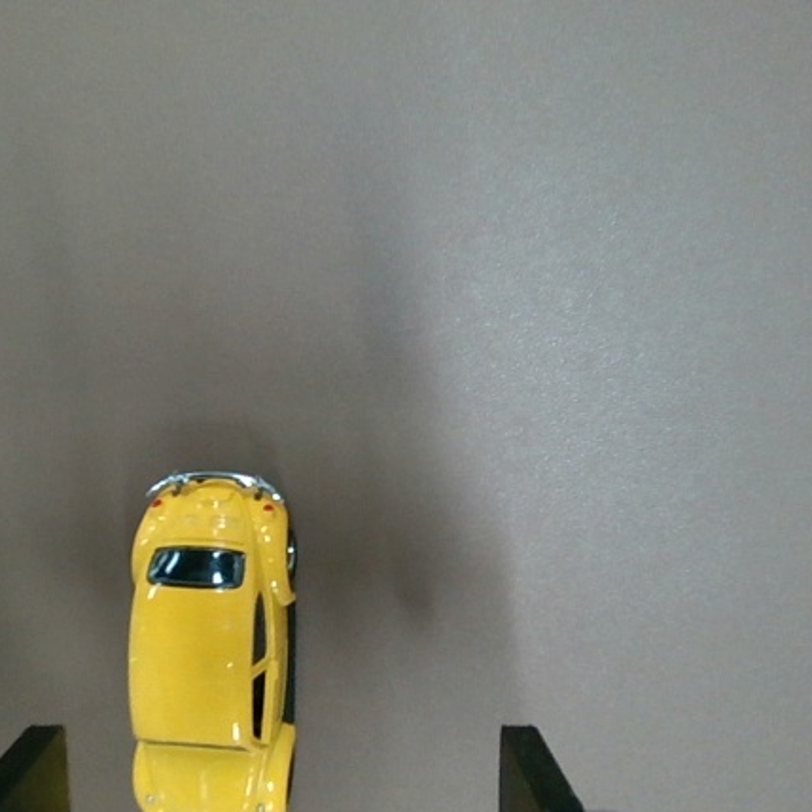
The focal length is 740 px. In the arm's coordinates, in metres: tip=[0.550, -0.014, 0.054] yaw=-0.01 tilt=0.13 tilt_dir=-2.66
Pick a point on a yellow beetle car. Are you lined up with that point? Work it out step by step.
Yellow beetle car: pixel (214, 549)
Spot straight below the gripper: (320, 633)
Error right in the picture ≈ -0.024 m
Error up in the picture ≈ 0.034 m
Picture right, in the arm's axes = (cos(yaw), sin(yaw)) = (cos(-0.01), sin(-0.01)) = (1.000, -0.010)
Picture up, in the arm's axes = (-sin(yaw), cos(yaw)) = (0.010, 1.000)
Move = error right × picture right + error up × picture up = -0.024 × (1.000, -0.010) + 0.034 × (0.010, 1.000) = (-0.024, 0.034) m
Goal = tip + move = (0.550, -0.014) + (-0.024, 0.034) = (0.526, 0.020) m
Length of the move = √((-0.024)² + 0.034²) = 0.042 m
Lined up (within 0.02 m)? 0.042 ≥ 0.02, so no
